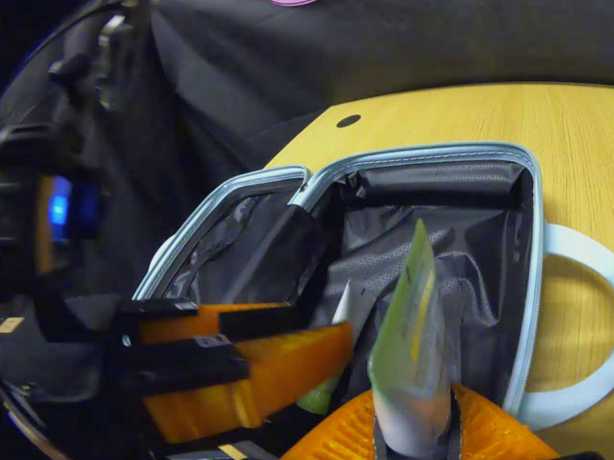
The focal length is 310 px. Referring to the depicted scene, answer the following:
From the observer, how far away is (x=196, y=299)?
1.214 feet

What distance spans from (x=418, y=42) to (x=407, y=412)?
0.650 meters

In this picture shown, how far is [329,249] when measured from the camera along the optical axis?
0.327m

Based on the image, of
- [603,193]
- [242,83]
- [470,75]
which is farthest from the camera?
[242,83]

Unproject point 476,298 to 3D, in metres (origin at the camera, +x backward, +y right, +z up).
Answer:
(-0.215, 0.136, -0.064)

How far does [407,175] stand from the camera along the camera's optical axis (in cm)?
30.1

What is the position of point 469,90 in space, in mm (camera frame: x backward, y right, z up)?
(-494, 294, 331)

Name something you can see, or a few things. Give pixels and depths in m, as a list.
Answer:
- suitcase [423,151]: 0.278 m
- small tube [340,302]: 0.277 m

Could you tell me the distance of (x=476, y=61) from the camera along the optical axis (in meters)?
0.447

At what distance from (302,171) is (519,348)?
1.056 ft

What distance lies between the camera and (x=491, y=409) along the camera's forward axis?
0.277 ft

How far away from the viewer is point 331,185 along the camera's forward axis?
1.130 ft

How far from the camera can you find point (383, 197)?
33.6 centimetres

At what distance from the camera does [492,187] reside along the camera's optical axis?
24.4 cm

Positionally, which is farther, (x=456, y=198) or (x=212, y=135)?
(x=212, y=135)

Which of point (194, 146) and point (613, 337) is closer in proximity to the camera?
point (613, 337)

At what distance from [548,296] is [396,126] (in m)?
0.427

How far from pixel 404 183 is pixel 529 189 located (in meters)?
0.135
